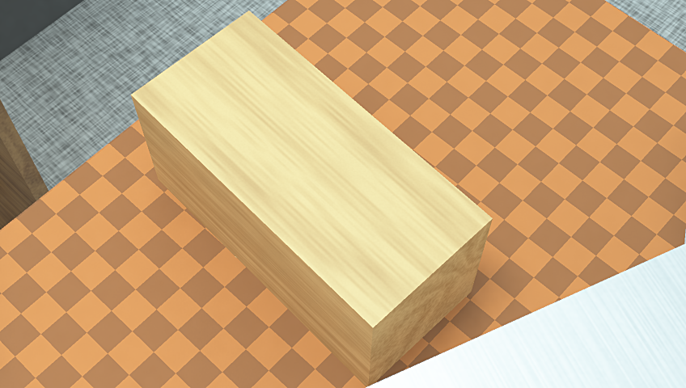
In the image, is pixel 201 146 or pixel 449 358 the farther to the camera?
pixel 201 146

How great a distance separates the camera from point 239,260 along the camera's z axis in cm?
39.5

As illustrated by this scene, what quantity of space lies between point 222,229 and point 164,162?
3.5cm

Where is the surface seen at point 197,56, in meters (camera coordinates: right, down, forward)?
(-0.055, -0.052, 0.368)

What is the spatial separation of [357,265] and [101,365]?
0.384 ft

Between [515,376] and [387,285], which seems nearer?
[515,376]

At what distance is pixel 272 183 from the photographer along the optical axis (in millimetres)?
341

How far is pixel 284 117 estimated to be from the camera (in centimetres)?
35.5

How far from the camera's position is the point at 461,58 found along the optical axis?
0.446 meters

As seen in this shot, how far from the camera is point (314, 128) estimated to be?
1.156ft

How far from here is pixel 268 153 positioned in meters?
0.347

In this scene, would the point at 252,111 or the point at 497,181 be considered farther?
the point at 497,181

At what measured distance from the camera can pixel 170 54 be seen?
5.347 ft

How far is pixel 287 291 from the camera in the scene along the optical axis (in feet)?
1.207

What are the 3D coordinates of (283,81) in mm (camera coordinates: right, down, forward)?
(-22, -42, 363)

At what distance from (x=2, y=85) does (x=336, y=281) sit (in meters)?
1.407
